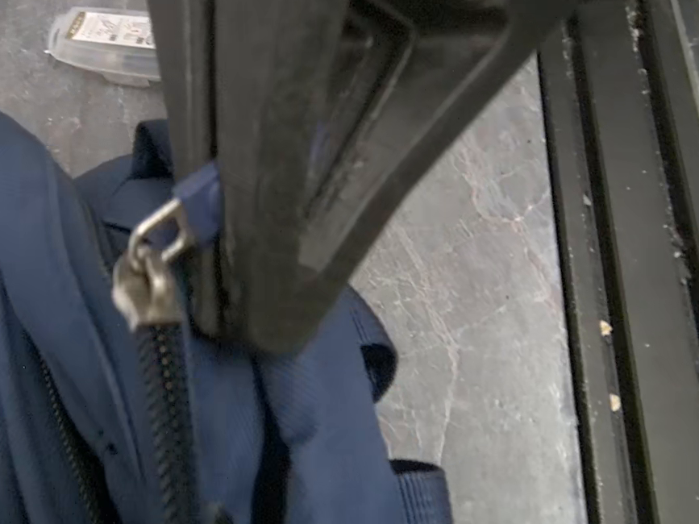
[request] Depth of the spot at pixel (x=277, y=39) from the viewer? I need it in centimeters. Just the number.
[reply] 6.7
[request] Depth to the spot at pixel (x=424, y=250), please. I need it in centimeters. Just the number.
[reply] 28.8
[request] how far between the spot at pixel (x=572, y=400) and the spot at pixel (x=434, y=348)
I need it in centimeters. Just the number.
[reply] 5.5
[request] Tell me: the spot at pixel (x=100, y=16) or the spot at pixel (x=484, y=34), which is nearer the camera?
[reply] spot at pixel (x=484, y=34)
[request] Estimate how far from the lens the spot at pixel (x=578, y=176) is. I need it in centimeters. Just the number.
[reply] 29.8
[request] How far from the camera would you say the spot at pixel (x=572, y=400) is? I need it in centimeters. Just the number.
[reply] 26.3
